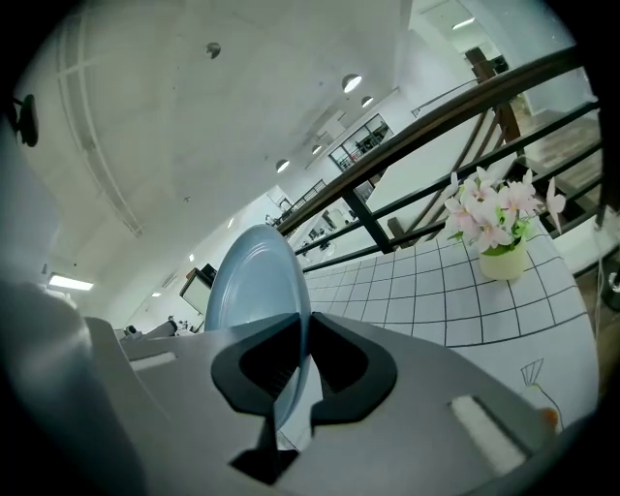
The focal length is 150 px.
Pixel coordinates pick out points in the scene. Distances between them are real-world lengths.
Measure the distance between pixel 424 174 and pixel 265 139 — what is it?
14.880 ft

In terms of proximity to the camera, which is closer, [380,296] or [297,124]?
[380,296]

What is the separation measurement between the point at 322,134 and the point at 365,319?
6.836 m

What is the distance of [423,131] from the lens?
320mm

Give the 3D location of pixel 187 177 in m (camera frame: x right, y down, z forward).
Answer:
(-3.281, -1.687, 2.985)

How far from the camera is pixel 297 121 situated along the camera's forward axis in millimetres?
4076

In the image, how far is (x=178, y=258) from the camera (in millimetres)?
3022

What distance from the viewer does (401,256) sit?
0.408 m

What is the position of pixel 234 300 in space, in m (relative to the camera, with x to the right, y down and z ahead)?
(-0.122, 0.094, 0.207)

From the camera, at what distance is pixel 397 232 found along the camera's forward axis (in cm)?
206.2

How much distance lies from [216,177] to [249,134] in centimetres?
159.5

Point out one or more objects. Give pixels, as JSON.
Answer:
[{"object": "blue plate", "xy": [253, 281]}]

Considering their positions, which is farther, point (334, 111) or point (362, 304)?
point (334, 111)

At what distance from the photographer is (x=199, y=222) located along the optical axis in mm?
3465

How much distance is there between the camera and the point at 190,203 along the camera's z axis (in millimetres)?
3206

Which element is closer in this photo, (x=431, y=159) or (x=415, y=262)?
(x=415, y=262)

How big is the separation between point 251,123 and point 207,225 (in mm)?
3041

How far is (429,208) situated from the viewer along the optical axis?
1650 millimetres
